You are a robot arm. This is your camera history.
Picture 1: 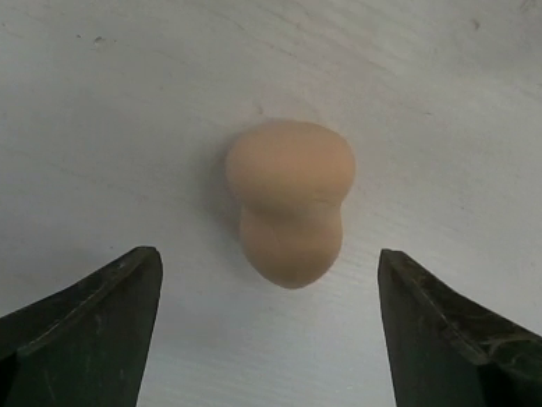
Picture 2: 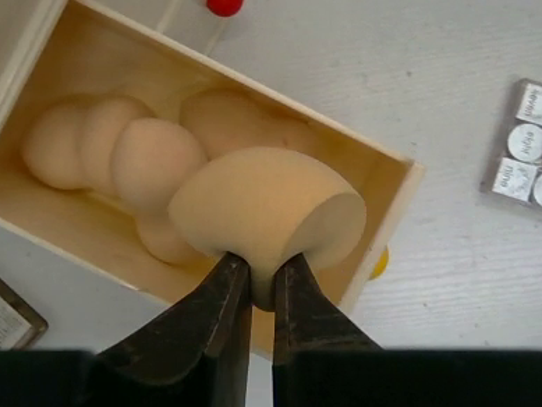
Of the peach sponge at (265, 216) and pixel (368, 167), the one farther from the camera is pixel (368, 167).
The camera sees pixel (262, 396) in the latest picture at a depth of 325 mm.
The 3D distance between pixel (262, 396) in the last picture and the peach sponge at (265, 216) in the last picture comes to 220 mm.
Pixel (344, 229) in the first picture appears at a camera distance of 197 mm.
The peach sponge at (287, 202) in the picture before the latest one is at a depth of 156 mm.
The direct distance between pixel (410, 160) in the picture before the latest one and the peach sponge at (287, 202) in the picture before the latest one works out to 59 mm.
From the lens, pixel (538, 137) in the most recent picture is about 285 mm away.
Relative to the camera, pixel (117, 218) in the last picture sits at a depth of 211 mm.
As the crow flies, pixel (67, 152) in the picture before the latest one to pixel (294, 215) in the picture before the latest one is 81 mm.
